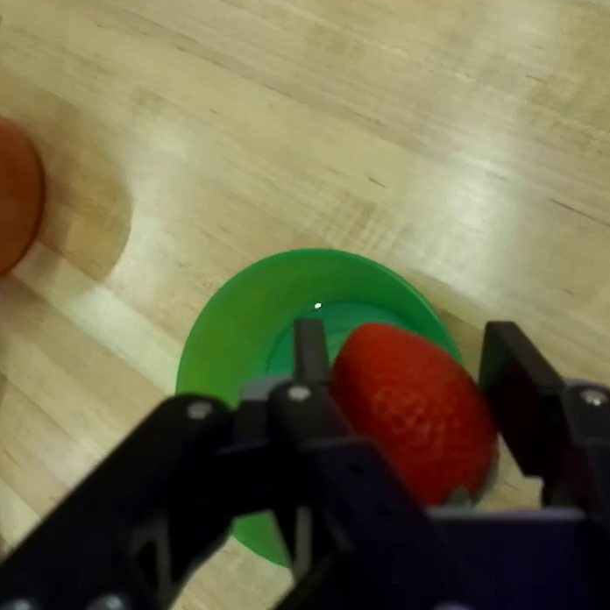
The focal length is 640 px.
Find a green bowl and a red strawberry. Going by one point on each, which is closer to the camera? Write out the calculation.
Green bowl: at (322, 284), depth ≈ 26.6 cm
Red strawberry: at (408, 398), depth ≈ 14.6 cm
Comparison: 14.6 < 26.6
Closer: red strawberry
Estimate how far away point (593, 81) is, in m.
0.249
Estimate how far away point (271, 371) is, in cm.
29.6
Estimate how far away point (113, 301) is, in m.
0.344
